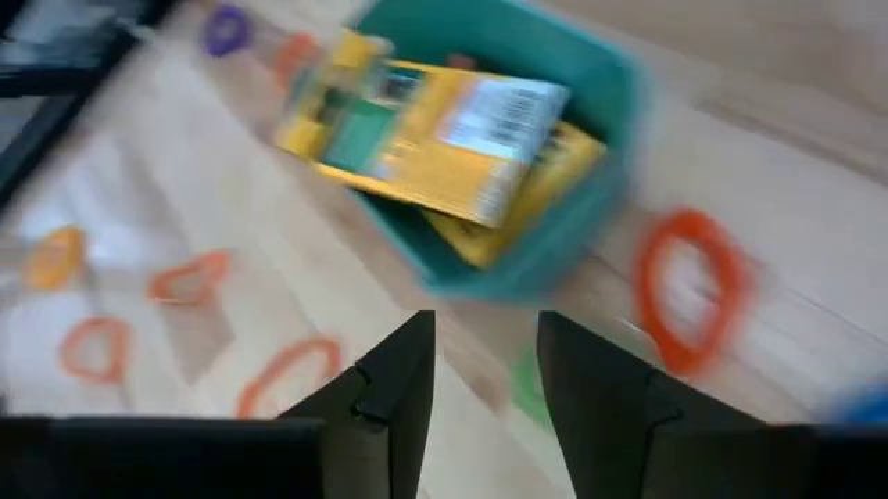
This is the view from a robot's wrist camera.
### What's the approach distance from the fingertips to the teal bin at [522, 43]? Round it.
Close to 5 inches.

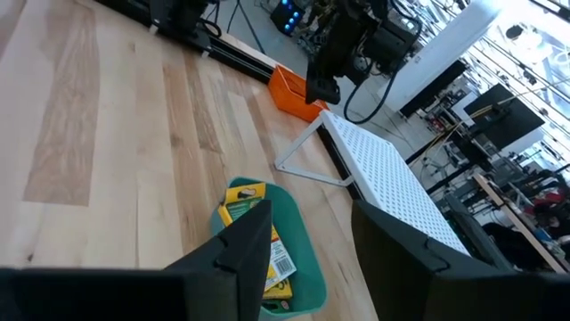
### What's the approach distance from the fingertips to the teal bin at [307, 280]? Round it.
Close to 7 inches.

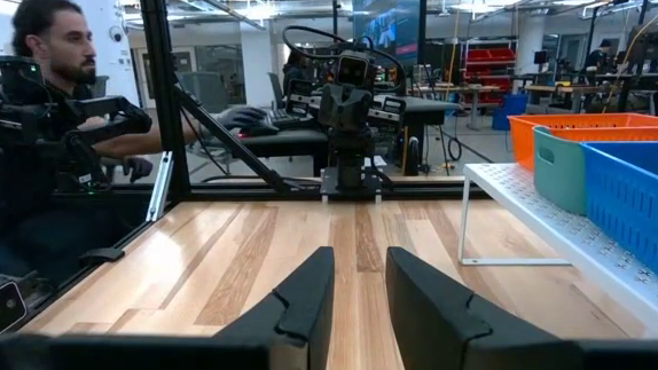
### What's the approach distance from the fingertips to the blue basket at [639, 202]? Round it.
Close to 4 inches.

